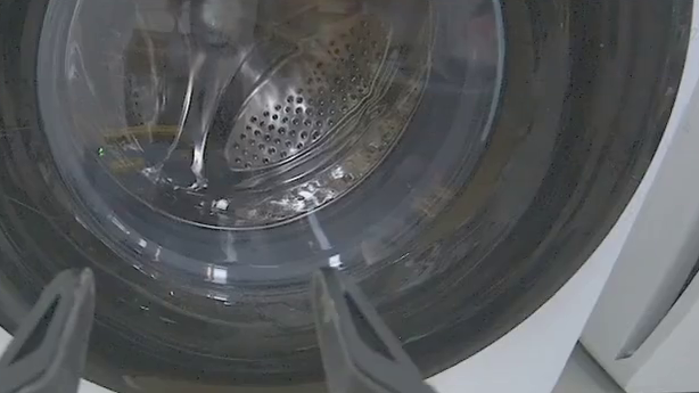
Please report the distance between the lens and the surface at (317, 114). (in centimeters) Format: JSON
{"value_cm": 43.1}
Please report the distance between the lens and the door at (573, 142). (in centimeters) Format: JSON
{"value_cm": 40.0}
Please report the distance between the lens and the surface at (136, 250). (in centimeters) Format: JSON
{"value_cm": 41.3}
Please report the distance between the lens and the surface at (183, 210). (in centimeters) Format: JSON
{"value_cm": 42.6}
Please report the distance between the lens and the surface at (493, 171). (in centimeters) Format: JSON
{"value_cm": 41.7}
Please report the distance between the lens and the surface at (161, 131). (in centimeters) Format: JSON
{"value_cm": 39.9}
